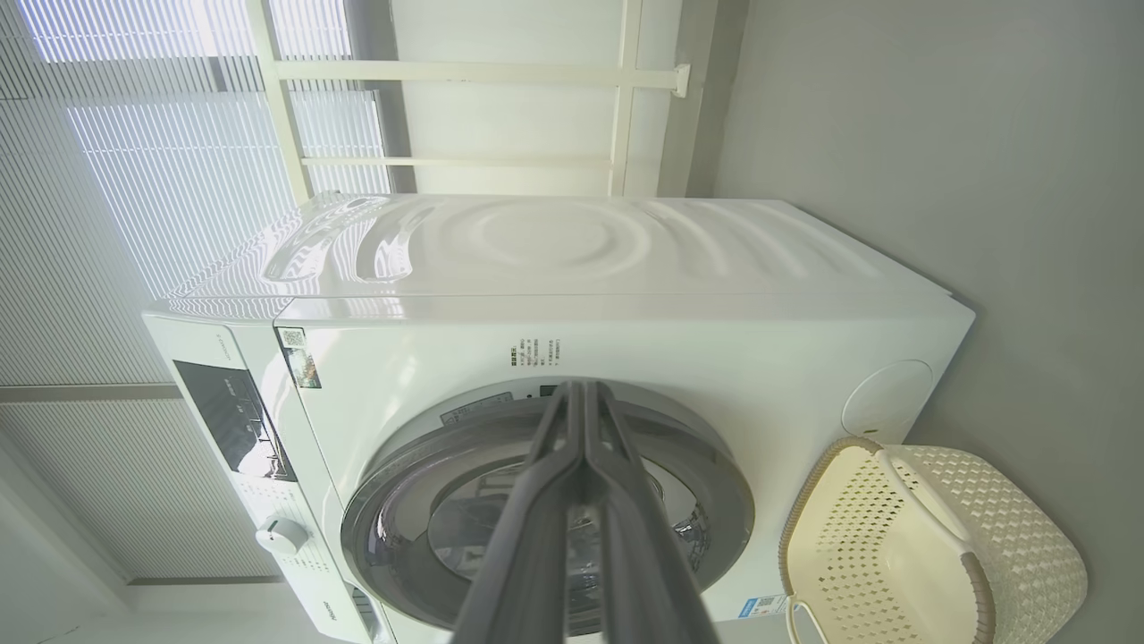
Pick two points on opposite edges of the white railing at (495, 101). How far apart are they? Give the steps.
Physical span ~ 92.6 cm
Opposite edges: (268, 101), (632, 101)
Span in the image = 632 - 268 = 364 px
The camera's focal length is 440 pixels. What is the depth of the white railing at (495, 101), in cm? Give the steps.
Depth = focal length * physical span / span in the image = 440 * 92.6 / 364 = 111.9 cm
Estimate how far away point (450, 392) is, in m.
0.434
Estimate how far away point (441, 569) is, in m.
0.576
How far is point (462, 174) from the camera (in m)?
1.301
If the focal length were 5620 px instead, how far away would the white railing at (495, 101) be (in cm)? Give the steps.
Depth = focal length * physical span / span in the image = 5620 * 92.6 / 364 = 1429.7 cm
